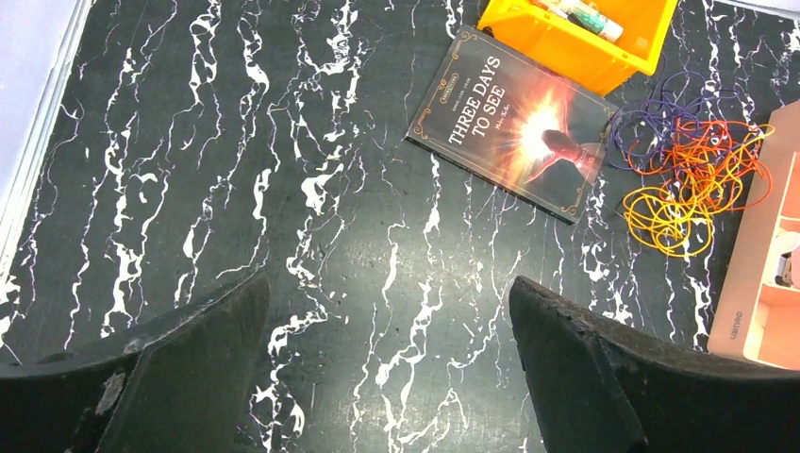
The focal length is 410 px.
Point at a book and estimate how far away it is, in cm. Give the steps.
Location: (509, 120)
Endpoints: (434, 80), (600, 165)
Apparent span = √((600 − 434)² + (165 − 80)²) = 186 px
Actual span ≈ 20.8 cm
Depth = focal length × actual span / apparent span = 410 × 20.8 / 186 = 45.8 cm
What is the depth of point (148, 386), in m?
0.076
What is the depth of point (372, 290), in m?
0.410
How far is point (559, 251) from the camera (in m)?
0.444
